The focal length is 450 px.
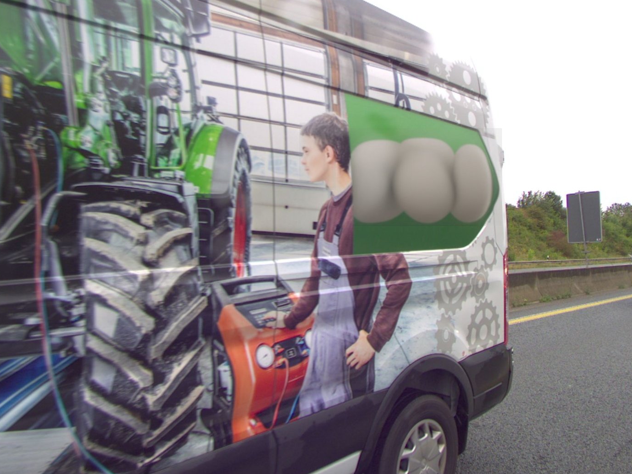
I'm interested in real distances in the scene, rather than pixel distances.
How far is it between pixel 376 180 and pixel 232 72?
0.75 metres

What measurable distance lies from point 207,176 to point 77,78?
47 cm

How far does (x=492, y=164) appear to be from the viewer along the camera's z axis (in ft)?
9.56

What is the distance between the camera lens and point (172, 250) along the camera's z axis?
1535 millimetres

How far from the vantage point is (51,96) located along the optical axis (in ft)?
4.01

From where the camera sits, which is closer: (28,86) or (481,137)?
(28,86)

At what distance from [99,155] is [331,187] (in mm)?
965

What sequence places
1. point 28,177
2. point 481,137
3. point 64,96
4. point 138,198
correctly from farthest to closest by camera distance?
point 481,137
point 138,198
point 64,96
point 28,177

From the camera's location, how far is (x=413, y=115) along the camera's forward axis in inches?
95.5

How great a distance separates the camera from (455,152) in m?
2.65

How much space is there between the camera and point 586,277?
14.6m

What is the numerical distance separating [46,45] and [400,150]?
60.7 inches

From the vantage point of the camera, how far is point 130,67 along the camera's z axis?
4.39 ft

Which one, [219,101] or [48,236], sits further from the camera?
[219,101]

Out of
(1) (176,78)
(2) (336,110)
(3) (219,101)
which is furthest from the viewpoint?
(2) (336,110)

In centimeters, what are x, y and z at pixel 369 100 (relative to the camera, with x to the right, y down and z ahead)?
(22, -55, 191)

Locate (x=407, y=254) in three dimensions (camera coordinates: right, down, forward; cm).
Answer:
(43, 8, 213)

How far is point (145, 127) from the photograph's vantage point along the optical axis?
131cm

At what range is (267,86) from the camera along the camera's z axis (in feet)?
5.18

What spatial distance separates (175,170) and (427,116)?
160cm

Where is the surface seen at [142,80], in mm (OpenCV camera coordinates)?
(-510, -442, 1336)

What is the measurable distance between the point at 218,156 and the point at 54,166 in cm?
45

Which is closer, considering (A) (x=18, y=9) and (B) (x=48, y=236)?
(B) (x=48, y=236)
